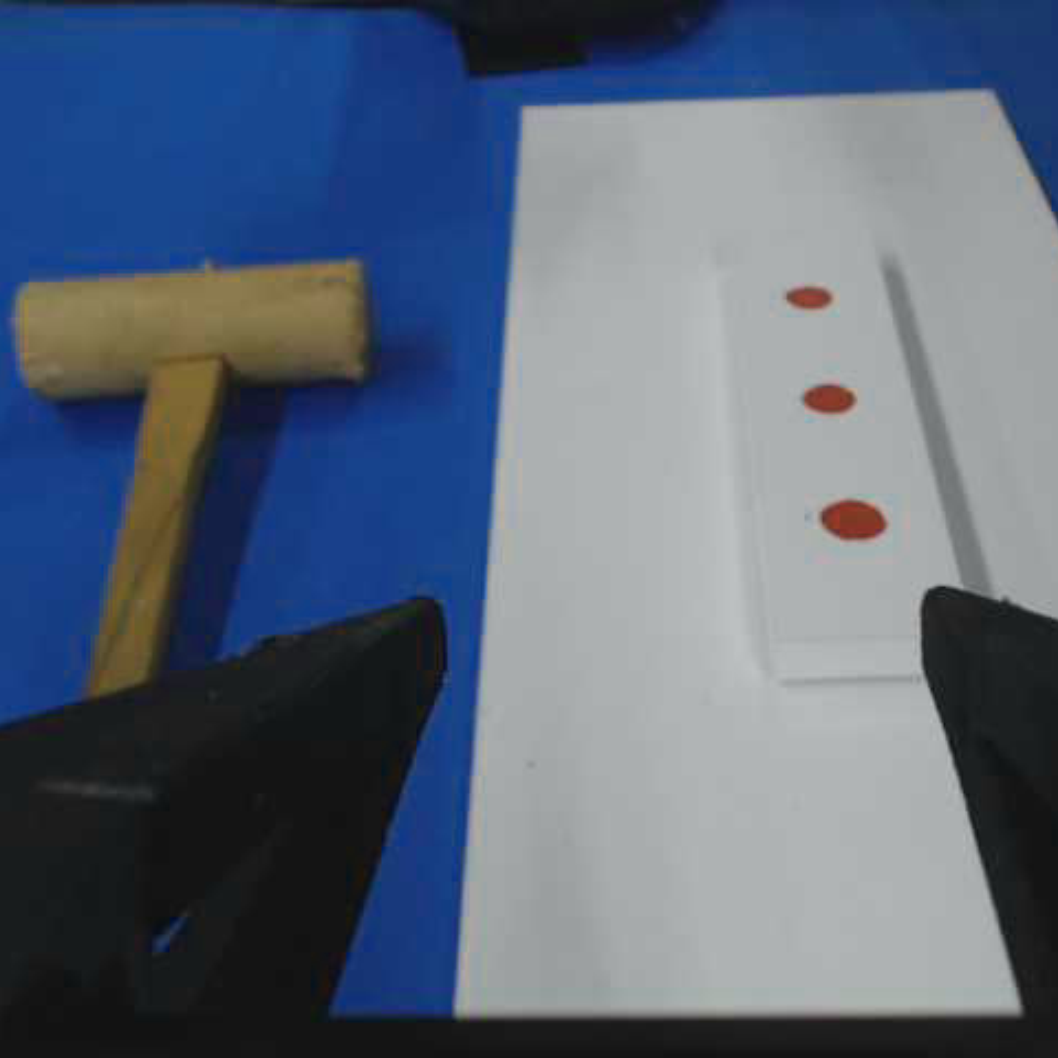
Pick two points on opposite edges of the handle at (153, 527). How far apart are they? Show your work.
True size ≈ 2.1 cm
Edges: (122, 520), (189, 535)
Apparent size = sqrt((189 - 122)^2 + (535 - 520)^2) = 69 px
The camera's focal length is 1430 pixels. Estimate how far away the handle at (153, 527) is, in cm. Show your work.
Depth = focal length * true size / apparent size = 1430 * 2.1 / 69 = 43.5 cm
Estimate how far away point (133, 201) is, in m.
0.635
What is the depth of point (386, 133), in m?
0.681
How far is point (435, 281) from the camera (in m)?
0.581
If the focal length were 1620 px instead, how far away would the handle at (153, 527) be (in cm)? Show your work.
Depth = focal length * true size / apparent size = 1620 * 2.1 / 69 = 49.3 cm
